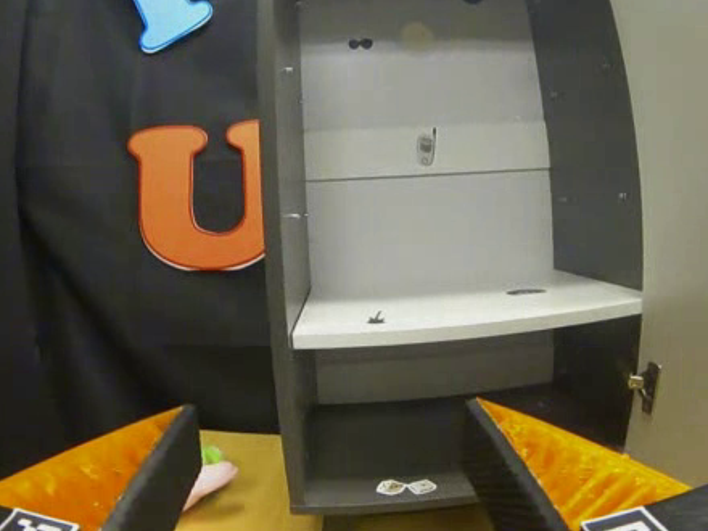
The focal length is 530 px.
More than 20 cm between the camera and the point at (604, 358)? -> Yes.
How far does the point at (544, 255) lie from the point of view of this shot? (Unit: centimetres) Just the number. -> 68.0
Please report the distance between the lens and the point at (205, 332). (Unit: centimetres) Just the number. -> 87.3
Which object, the point at (481, 153) or the point at (518, 303), has more distance to the camera? -> point at (481, 153)
How far off is the point at (73, 50) from whoever took this picture? (Unit: centimetres) Just the number. -> 80.6
Quick check: how far is the point at (205, 332) from the point at (481, 153)? (Unit: centimetres) Just the number. -> 57.1
